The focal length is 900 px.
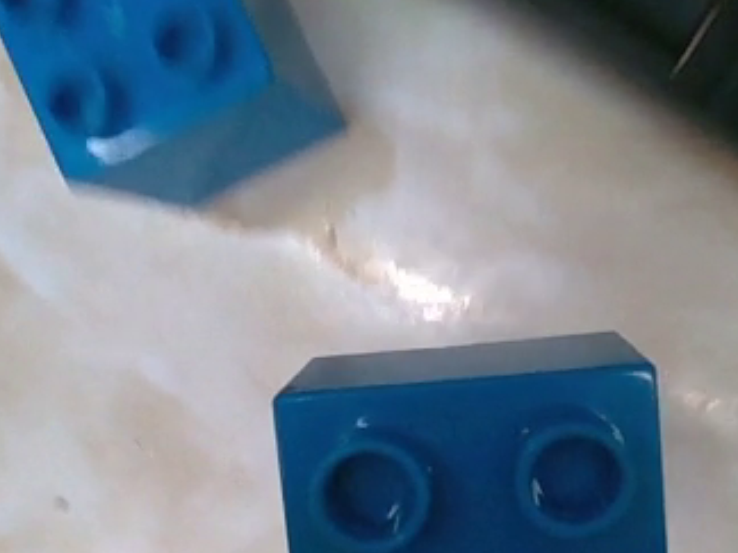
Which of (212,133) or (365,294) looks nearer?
(212,133)

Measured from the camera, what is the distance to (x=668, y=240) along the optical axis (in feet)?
0.465

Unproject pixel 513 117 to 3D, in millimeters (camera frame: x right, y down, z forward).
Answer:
(24, -26, 148)

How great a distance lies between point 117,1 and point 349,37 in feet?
0.148

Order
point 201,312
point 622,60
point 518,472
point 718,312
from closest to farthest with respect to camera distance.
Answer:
point 518,472 → point 622,60 → point 718,312 → point 201,312

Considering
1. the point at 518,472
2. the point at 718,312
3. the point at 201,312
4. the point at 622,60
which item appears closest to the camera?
the point at 518,472

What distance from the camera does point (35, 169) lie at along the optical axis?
0.550 ft

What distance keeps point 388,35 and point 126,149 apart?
54 mm

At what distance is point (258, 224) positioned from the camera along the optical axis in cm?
15.8

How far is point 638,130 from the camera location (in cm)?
14.3

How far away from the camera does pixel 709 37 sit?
0.342 feet

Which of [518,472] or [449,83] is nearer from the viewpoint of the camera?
[518,472]

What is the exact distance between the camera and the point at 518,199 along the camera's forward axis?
0.484ft

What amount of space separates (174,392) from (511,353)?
94mm

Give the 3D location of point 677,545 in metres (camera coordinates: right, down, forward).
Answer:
(0.050, 0.044, 0.140)

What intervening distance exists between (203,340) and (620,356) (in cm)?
10.0

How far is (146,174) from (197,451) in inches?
2.09

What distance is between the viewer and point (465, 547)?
0.229ft

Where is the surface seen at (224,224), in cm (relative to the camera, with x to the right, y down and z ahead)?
(-2.5, -0.9, 15.9)

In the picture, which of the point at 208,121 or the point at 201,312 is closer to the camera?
the point at 208,121

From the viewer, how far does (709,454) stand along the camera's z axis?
13.9cm

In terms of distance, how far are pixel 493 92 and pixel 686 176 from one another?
1.37 inches

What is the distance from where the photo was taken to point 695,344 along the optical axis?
14.0cm
